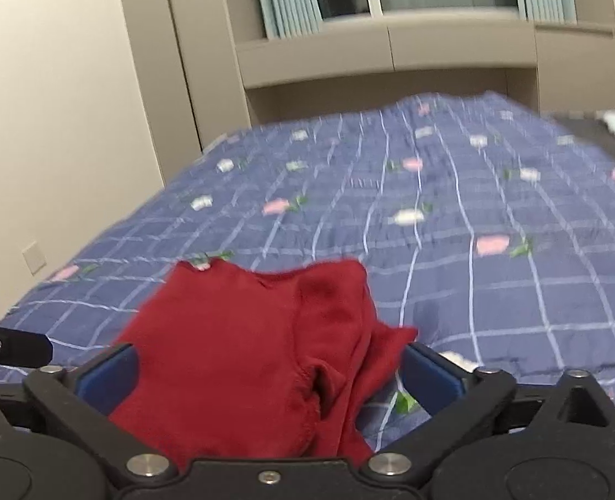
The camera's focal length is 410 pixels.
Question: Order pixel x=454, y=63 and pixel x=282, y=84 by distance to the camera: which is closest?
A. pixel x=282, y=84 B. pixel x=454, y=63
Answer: B

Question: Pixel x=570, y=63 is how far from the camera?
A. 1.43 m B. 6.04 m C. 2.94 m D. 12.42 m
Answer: A

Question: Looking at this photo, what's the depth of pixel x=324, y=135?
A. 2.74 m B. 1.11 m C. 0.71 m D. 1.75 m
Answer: B

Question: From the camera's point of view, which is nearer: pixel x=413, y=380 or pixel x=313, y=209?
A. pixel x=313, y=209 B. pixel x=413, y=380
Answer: B

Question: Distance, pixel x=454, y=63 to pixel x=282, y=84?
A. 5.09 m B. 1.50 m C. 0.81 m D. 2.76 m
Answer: C

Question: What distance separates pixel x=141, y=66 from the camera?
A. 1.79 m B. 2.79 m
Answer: A

